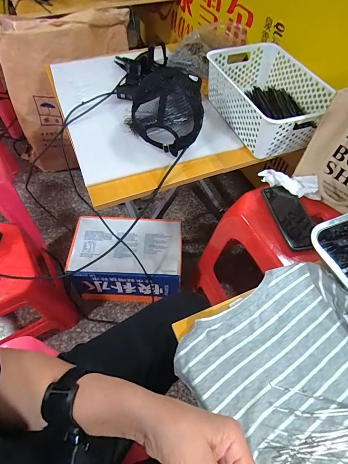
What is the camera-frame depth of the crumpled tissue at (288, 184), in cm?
64.5
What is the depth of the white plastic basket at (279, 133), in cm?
70.4
